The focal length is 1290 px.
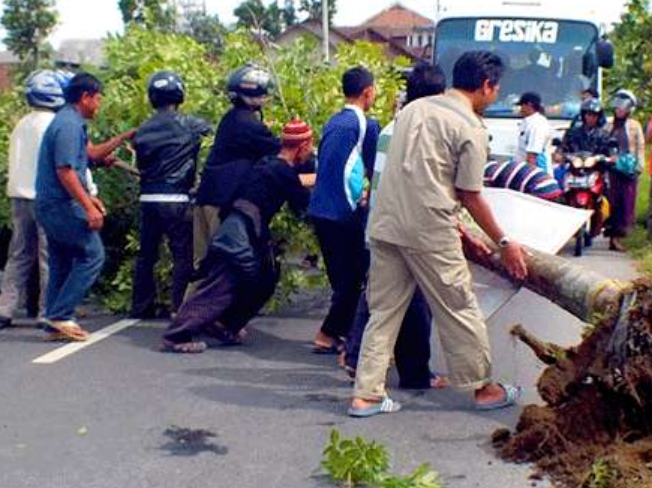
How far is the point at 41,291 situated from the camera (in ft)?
34.5

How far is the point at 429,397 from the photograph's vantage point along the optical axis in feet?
25.2

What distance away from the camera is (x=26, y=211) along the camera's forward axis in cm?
1009

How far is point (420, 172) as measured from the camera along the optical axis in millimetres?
6824

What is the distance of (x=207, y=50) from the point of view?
457 inches

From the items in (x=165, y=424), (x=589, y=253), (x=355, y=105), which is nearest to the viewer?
(x=165, y=424)

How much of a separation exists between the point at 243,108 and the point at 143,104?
6.30ft

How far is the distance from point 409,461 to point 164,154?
13.4 feet

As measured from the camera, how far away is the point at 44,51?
37.0 meters

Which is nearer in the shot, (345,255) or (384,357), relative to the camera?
(384,357)

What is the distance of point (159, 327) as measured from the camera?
10.1 meters

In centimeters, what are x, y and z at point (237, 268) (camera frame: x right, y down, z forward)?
(-61, 17, 891)

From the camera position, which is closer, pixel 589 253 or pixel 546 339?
pixel 546 339

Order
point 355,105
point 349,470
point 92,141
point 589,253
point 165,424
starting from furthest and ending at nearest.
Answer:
point 589,253 > point 92,141 > point 355,105 > point 165,424 > point 349,470

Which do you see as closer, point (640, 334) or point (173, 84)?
point (640, 334)

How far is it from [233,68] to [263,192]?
2.44 m

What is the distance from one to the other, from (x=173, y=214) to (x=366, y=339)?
300 centimetres

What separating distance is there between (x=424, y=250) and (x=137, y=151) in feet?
11.4

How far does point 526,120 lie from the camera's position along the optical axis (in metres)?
14.7

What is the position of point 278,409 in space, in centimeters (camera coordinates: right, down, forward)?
(-27, 94, 739)

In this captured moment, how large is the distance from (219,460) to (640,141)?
10490mm

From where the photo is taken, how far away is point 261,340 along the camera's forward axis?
9625mm

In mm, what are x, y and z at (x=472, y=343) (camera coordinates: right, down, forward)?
(793, 538, 6982)
